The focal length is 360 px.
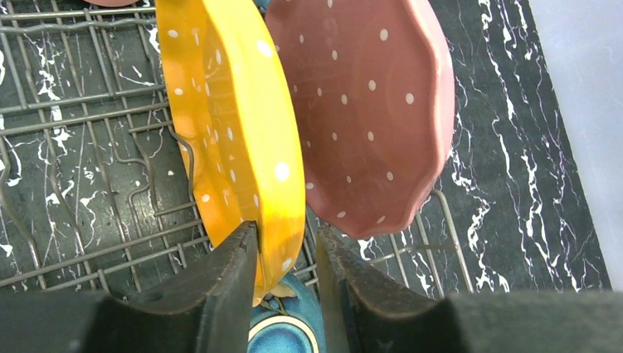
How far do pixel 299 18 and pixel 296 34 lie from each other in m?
0.01

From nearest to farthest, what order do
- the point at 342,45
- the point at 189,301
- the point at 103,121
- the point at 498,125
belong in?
1. the point at 189,301
2. the point at 342,45
3. the point at 103,121
4. the point at 498,125

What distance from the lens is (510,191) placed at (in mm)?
478

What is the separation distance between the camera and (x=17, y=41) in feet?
0.84

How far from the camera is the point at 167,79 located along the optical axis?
25.5cm

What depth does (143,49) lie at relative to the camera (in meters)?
0.30

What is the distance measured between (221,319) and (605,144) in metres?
0.65

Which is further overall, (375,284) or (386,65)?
(386,65)

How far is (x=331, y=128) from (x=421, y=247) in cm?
19.5

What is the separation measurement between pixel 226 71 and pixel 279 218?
0.06 metres

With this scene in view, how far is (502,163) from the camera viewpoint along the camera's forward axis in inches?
18.88

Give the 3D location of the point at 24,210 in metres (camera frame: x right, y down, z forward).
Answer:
(-0.206, 0.024, 0.243)

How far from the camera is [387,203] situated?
0.23m

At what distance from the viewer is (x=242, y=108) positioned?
0.399ft

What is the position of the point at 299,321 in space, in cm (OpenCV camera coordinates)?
(-0.8, 9.7, 23.8)

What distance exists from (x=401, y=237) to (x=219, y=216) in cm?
21.1

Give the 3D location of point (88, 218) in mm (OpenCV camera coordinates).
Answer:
(-169, 32, 260)

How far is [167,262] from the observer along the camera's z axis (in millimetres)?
279

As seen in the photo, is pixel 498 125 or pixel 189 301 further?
pixel 498 125

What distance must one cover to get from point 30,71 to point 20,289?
15.8 cm

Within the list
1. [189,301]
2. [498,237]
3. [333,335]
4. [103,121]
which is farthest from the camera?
[498,237]

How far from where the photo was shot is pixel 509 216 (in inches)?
18.53

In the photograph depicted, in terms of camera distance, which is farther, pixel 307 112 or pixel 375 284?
pixel 307 112
